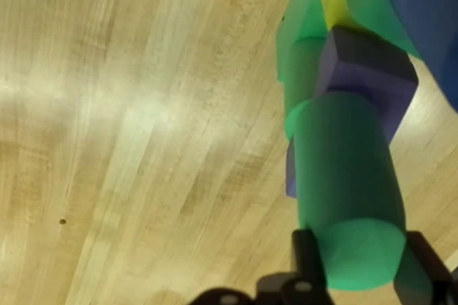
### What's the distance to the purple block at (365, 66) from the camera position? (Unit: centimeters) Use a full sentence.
The purple block at (365, 66) sits 20.2 cm from the camera.

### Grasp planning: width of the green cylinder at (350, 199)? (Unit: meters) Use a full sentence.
The real-world width of the green cylinder at (350, 199) is close to 0.034 m.

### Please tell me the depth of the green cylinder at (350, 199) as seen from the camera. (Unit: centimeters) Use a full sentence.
The camera sees the green cylinder at (350, 199) at a depth of 15.6 cm.

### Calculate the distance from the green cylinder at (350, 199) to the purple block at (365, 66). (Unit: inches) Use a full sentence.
The real-world distance between the green cylinder at (350, 199) and the purple block at (365, 66) is approximately 2.9 in.

